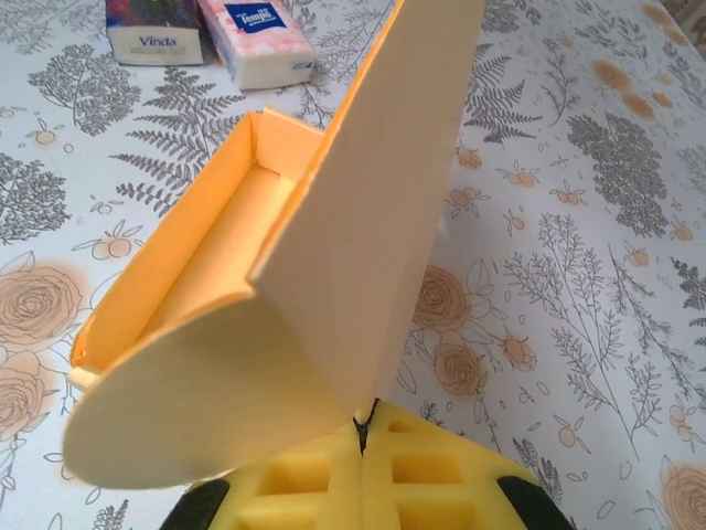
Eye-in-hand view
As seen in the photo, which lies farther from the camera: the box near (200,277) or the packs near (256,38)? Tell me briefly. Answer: For the box near (200,277) versus the packs near (256,38), the deeper object is the packs.
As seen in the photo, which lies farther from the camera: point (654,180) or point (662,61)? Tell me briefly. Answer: For point (654,180) versus point (662,61), the deeper object is point (662,61).
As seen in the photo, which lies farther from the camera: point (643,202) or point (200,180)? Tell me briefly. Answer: For point (643,202) versus point (200,180), the deeper object is point (643,202).
